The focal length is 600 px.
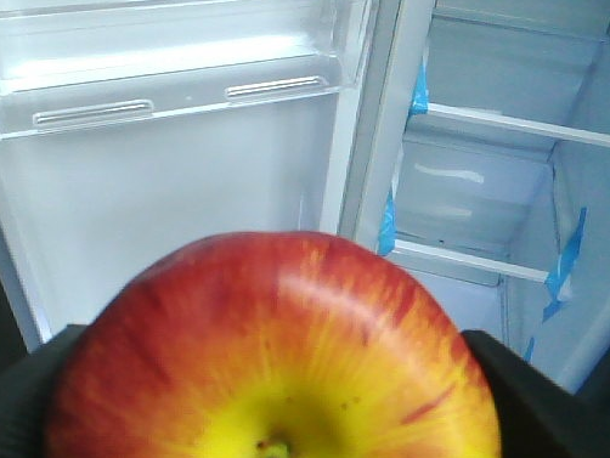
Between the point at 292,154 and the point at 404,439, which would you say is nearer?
the point at 404,439

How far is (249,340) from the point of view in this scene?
3.43 inches

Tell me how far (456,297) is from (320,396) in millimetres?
1215

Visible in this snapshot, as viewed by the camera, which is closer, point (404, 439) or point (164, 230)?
point (404, 439)

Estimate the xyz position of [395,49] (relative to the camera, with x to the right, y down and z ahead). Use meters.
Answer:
(0.085, -0.169, 0.574)

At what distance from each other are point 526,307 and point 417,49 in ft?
2.02

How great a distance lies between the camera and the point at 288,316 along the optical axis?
8.9 centimetres

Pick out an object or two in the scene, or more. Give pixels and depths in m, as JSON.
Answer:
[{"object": "apple", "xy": [274, 393], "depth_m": 0.088}]

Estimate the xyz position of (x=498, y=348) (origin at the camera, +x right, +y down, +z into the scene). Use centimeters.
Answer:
(3.5, 2.1, 11.1)

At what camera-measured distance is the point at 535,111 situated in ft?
3.40

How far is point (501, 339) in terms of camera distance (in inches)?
44.61

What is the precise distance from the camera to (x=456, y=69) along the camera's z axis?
3.352 feet

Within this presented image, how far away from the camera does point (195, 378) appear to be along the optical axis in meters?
0.11

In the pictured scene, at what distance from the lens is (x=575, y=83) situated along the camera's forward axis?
99.7 cm

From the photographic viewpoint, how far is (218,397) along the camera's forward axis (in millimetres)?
91

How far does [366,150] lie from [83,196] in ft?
0.93

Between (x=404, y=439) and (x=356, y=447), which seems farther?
(x=356, y=447)

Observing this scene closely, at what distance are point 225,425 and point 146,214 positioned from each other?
49.8 cm
